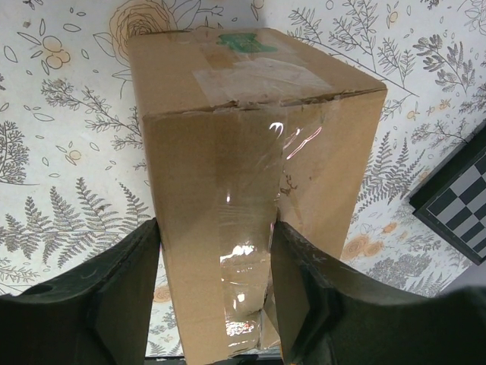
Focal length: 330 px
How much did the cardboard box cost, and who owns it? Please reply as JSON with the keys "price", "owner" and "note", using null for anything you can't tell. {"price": null, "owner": null, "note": "The photo doesn't show what the box cost or who owns it."}
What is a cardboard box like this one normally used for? It is normally used for packing, storing or shipping things.
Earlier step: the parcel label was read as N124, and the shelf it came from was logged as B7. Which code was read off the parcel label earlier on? The parcel label was read as N124.
how much distance between gripper fingers and the box @ [242, 137]
Say it as you would aloud. Five centimetres.
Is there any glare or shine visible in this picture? Yes, bright reflections show on the shiny tape on the front of the box.
